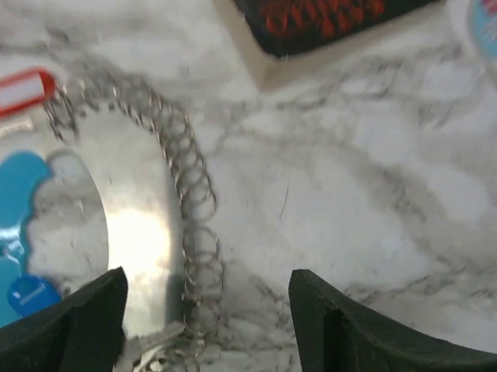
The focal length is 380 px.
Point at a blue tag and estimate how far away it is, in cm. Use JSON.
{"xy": [33, 294], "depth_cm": 20.7}
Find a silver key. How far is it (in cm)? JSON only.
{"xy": [139, 344], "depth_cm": 21.6}
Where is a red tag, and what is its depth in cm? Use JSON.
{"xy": [19, 91], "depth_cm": 22.8}
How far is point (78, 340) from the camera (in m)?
0.10
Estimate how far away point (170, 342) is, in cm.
21.7
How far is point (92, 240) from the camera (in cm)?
22.2
